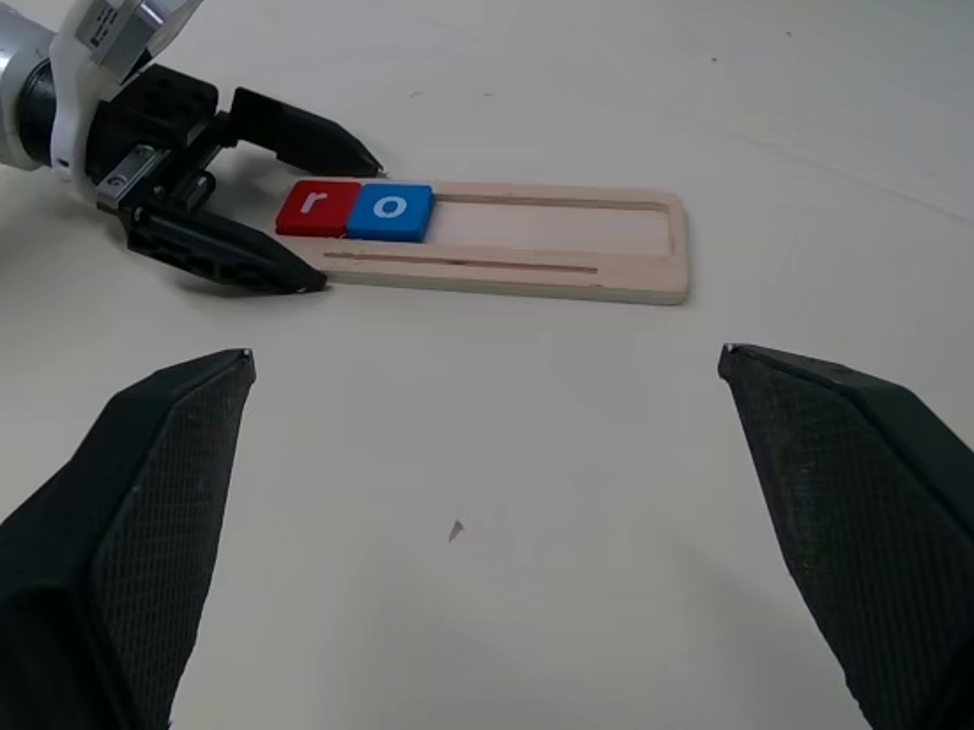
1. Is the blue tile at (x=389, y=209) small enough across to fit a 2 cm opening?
No.
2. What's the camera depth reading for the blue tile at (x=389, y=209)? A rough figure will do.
28 cm.
